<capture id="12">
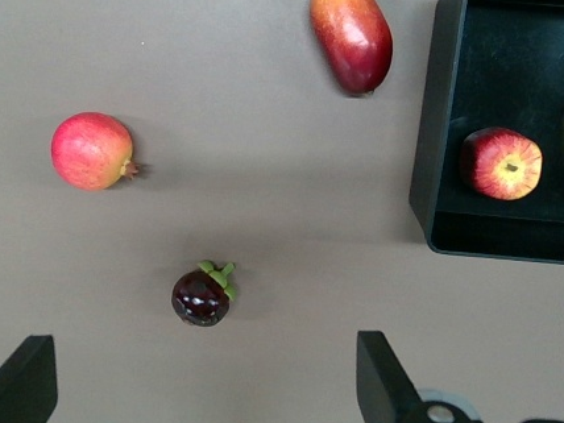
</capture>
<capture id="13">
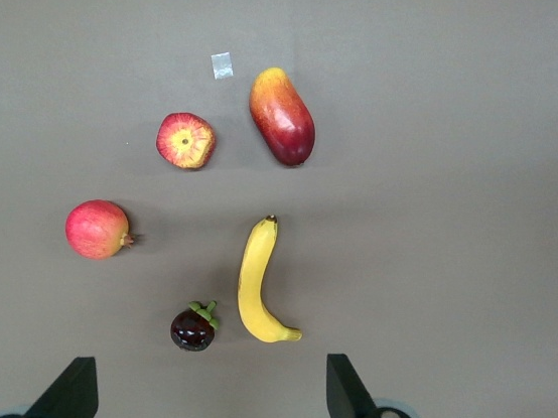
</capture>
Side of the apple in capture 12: right.
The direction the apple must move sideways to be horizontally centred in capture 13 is right.
